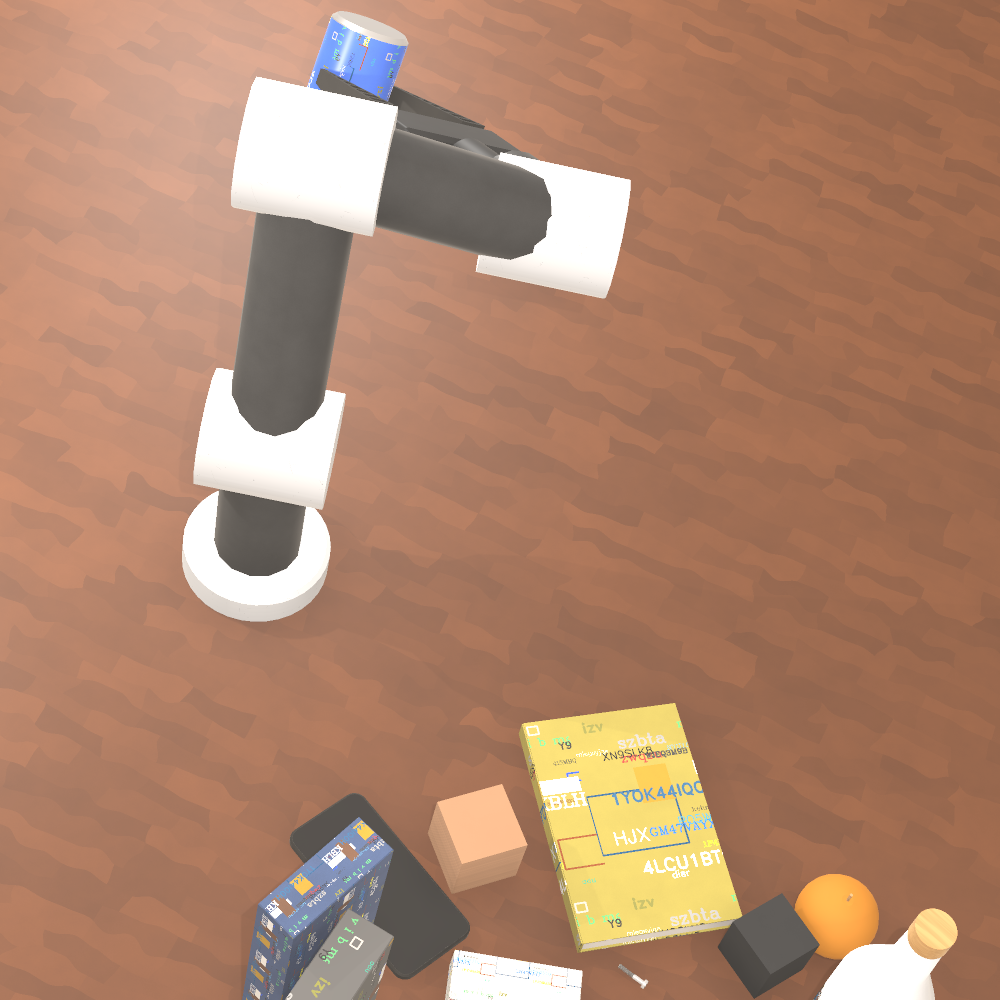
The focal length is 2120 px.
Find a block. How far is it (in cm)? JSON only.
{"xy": [768, 945], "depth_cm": 170.0}
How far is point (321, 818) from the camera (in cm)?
174.8
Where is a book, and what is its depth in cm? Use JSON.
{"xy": [628, 827], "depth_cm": 177.8}
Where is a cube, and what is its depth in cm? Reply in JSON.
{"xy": [477, 838], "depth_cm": 170.6}
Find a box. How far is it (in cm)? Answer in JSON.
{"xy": [314, 909], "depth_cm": 150.4}
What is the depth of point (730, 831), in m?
1.812
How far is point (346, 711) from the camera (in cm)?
181.9
